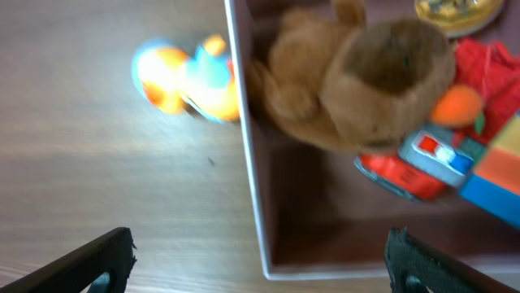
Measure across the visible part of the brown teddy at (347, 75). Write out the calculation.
Real size ≈ 9.7 cm
Edge pixels: (270, 50), (434, 104)
Size in pixels = √((434 - 270)² + (104 - 50)²) = 173 px
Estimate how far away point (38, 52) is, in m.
0.284
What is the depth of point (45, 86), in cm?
28.3
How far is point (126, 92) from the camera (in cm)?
26.4
